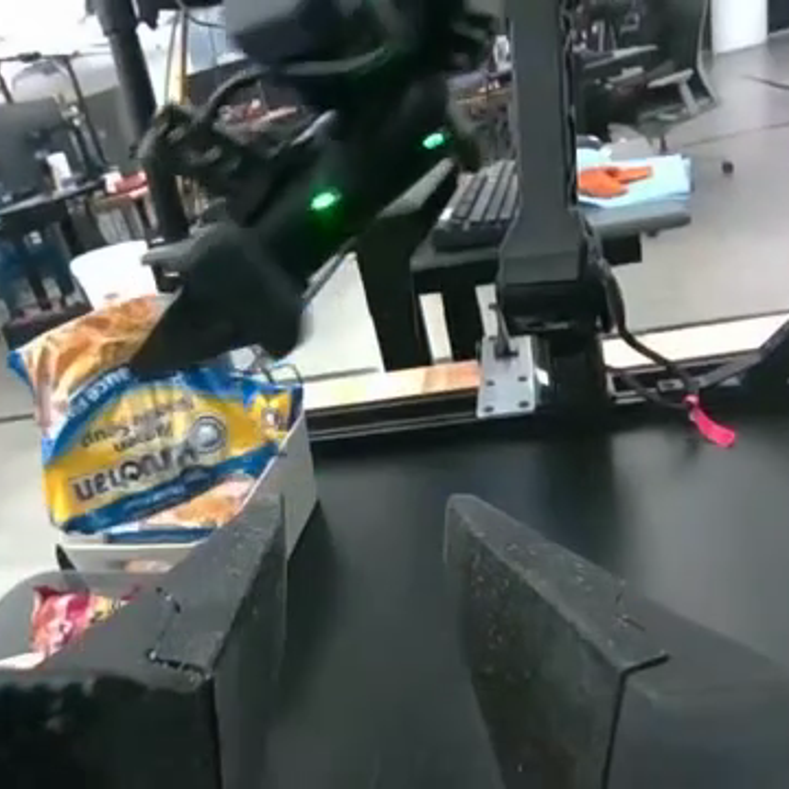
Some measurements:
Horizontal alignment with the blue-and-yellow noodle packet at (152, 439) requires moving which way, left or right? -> Hmm, left.
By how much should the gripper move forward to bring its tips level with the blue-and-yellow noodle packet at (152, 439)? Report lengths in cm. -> 32.7 centimetres forward.
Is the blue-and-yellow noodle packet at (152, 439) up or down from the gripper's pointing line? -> It's down.
